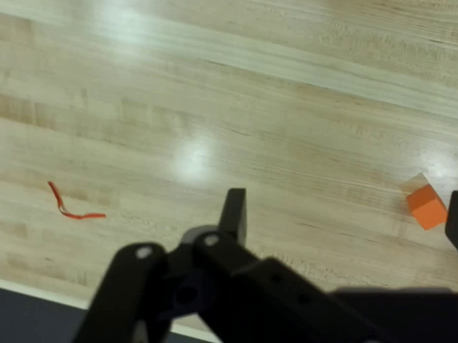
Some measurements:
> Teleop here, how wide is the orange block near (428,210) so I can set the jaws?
2.7 centimeters
